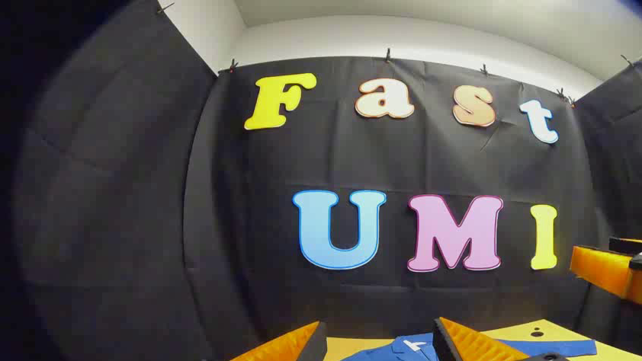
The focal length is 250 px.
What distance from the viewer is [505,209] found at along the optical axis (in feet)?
2.408

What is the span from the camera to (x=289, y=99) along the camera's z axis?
3.349 feet

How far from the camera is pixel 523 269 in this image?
25.58 inches

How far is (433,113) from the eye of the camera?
0.900m

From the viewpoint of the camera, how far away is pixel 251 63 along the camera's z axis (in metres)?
1.175

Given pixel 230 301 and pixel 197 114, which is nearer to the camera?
pixel 230 301

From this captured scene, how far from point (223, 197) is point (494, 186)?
108.1 centimetres

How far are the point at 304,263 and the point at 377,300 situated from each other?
30.5 cm

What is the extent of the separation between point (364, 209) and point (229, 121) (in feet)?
2.462

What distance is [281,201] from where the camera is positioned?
90.1 centimetres

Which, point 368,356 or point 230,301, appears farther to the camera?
point 230,301

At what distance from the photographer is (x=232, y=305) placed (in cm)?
82.0

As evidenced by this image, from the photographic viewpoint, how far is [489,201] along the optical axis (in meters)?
0.754

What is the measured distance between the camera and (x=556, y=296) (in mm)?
568

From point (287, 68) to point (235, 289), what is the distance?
1139mm

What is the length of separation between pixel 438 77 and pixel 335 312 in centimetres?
122.3

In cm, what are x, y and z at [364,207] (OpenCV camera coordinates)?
(15.1, 10.7, 84.0)

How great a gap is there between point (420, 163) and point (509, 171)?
39.3 cm

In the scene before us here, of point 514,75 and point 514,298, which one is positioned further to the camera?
point 514,75

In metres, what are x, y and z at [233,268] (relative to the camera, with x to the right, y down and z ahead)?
(-0.365, 0.372, 0.871)

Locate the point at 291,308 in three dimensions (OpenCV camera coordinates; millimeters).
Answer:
(-136, 531, 798)
